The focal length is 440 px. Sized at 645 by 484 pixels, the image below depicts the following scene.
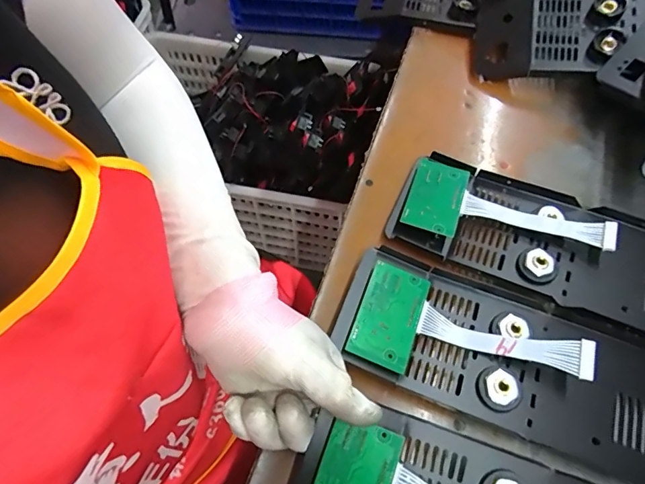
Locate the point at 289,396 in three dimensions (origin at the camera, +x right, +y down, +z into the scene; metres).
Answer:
(-0.020, 0.095, 0.273)

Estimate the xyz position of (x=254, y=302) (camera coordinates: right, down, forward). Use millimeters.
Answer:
(-40, 36, 262)

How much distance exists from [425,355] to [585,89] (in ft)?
1.047

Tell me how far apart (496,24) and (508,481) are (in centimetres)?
45.0

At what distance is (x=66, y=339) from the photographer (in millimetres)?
194

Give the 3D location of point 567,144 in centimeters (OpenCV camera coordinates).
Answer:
(24.2, -9.7, 43.9)

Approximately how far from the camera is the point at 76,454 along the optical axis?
0.222 m

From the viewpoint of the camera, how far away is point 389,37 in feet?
4.295

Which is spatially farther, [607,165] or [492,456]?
[607,165]

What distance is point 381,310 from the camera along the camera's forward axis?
32.4 cm

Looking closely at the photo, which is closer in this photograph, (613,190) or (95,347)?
(95,347)

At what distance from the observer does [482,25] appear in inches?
19.73

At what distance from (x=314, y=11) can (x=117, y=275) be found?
1340 mm

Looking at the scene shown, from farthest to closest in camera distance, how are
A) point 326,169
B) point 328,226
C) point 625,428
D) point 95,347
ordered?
point 328,226 > point 326,169 > point 625,428 > point 95,347

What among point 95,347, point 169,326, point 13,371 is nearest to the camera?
point 13,371

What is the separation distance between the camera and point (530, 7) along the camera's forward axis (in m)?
0.472

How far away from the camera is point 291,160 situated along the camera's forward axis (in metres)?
0.916

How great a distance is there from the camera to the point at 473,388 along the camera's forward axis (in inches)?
12.32

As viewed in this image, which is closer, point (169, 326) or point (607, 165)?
point (169, 326)

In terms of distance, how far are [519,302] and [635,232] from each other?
12.7 centimetres

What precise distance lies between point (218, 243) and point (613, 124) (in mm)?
396

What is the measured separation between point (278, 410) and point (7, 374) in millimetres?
145

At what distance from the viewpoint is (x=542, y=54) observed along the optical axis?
457mm
